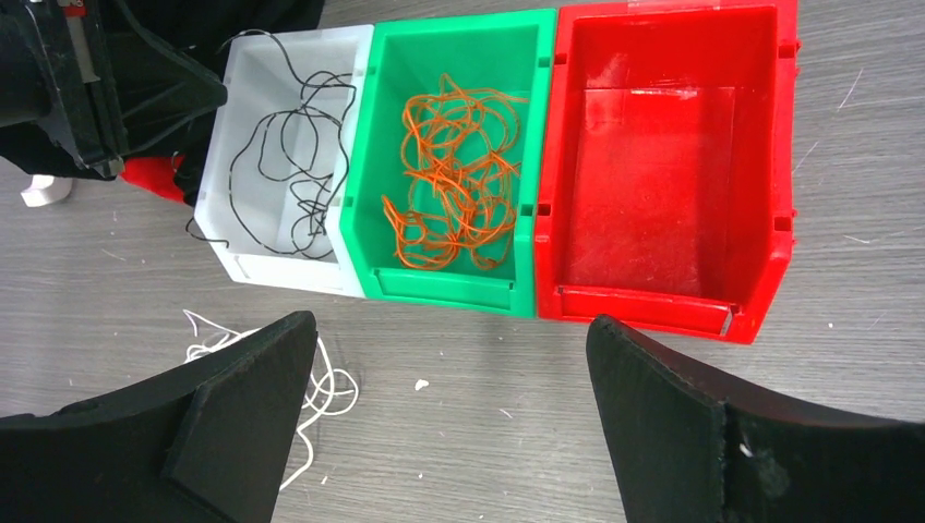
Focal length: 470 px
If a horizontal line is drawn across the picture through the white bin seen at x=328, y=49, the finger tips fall below it.
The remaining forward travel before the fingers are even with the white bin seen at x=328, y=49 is 25 centimetres.
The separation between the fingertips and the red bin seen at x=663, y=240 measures 21 centimetres.
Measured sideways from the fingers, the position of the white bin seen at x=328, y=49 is 9 centimetres to the left.
